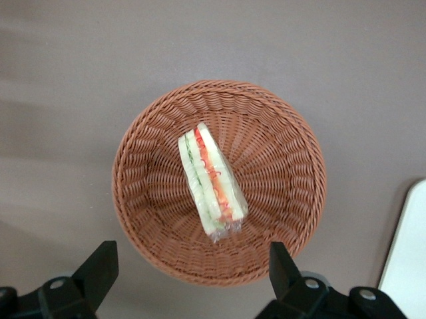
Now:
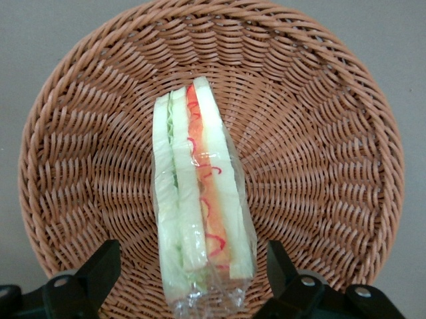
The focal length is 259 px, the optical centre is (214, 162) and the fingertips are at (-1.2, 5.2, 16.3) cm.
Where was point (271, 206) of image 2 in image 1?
[256, 187]
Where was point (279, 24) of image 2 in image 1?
[237, 91]
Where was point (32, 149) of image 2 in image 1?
[119, 180]
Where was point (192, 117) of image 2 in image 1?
[200, 147]
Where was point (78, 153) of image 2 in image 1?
[139, 177]
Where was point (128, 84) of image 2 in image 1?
[160, 133]
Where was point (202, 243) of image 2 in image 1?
[218, 207]
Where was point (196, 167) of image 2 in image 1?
[208, 173]
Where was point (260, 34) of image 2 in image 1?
[228, 96]
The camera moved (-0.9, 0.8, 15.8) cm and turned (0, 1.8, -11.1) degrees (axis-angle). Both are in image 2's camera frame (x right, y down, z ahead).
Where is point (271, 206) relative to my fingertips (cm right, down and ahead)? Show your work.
Match in image 1: (256, 187)
Lens distortion: small
Corrected for the turn = (256, 187) rotated by (0, -1.8, 11.1) degrees = (242, 194)
Disparity in x = 242 - 271 = -29 px
Pixels from centre = 242 - 214 = 28 px
Depth = (focal length × move right - pixels from centre × move ahead) / disparity = (259 × (-0.9) - 28 × 15.8) / (-29) = (-233.1 - 442.4) / (-29) = -675.5 / (-29) = 23.3 cm
Right of the camera = (x - centre x) × depth / focal length = (271 - 214) × 23.3 / 259 = 5.1 cm
Down from the camera = (y - centre y) × depth / focal length = (206 - 162) × 23.3 / 259 = 4.0 cm
From the fingertips = (right, down, depth) - fingertips = (5.1, 4.0, 23.3) - (-1.2, 5.2, 16.3) = (6.3, -1.2, 7.0) cm
If I closed now, would that point be between the fingertips? no
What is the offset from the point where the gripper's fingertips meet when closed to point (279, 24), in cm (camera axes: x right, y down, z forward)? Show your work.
Match in image 1: (237, 91)
Lens distortion: small
Corrected for the turn = (237, 91) rotated by (0, -1.8, 11.1) degrees = (242, 96)
Disparity in y = 96 - 24 = 72 px
Pixels from centre = 96 - 162 = -66 px
Depth = (focal length × move down - pixels from centre × move ahead) / disparity = (259 × 0.8 - (-66) × 15.8) / 72 = (207.2 - (-1042.8)) / 72 = 1250 / 72 = 17.4 cm
Right of the camera = (x - centre x) × depth / focal length = (279 - 214) × 17.4 / 259 = 4.4 cm
Down from the camera = (y - centre y) × depth / focal length = (24 - 162) × 17.4 / 259 = -9.3 cm
From the fingertips = (right, down, depth) - fingertips = (4.4, -9.3, 17.4) - (-1.2, 5.2, 16.3) = (5.6, -14.5, 1.1) cm
If I closed now, would that point be between the fingertips? no
